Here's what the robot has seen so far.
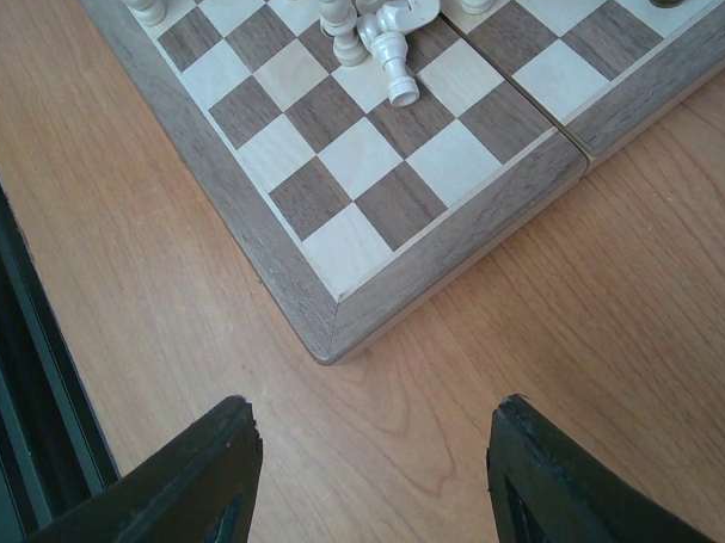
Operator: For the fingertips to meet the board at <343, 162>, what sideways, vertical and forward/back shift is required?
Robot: 1 inch left / 1 inch up / 6 inches forward.
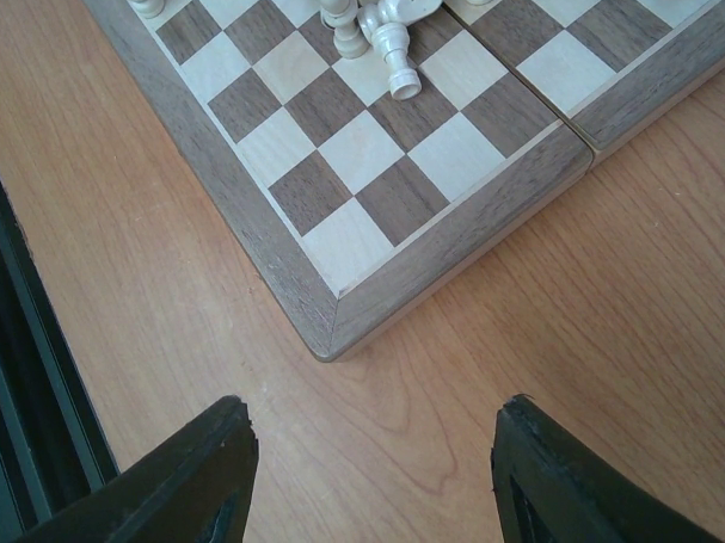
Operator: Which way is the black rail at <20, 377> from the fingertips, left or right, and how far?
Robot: 8 inches left.
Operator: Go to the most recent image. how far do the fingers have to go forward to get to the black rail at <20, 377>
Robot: 5 inches.
